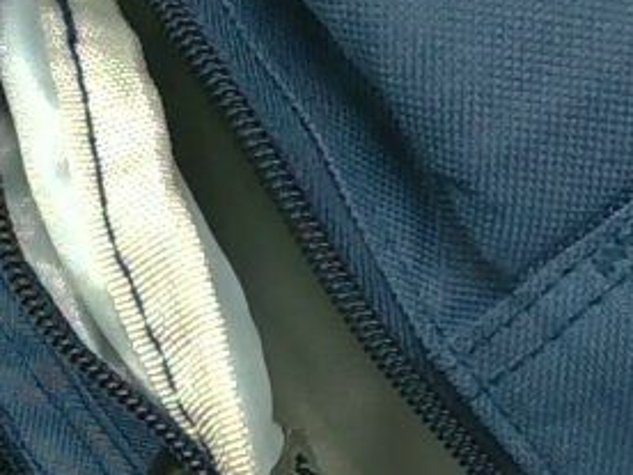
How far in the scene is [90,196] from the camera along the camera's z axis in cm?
12.1

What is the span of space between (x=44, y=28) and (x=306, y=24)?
33 mm

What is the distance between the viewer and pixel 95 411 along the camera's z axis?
135 mm

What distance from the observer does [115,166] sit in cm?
12.2

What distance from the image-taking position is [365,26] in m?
0.12

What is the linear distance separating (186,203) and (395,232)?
26 mm

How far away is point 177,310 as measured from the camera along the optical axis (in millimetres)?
119

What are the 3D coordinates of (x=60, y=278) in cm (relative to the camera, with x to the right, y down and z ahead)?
(-3.2, 0.5, 12.4)

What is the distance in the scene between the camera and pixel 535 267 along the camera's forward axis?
0.12 m

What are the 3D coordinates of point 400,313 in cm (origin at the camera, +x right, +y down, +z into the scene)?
(1.0, 0.9, 12.3)

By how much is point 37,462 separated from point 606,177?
3.40 inches

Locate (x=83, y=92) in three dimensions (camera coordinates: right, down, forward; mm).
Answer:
(-29, -18, 124)

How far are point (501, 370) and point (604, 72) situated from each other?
0.122 ft

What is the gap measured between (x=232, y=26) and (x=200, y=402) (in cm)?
4.8

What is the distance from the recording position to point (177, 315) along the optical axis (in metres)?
0.12

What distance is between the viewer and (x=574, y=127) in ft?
0.40

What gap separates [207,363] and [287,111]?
33 millimetres

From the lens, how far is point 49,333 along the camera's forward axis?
4.79 inches
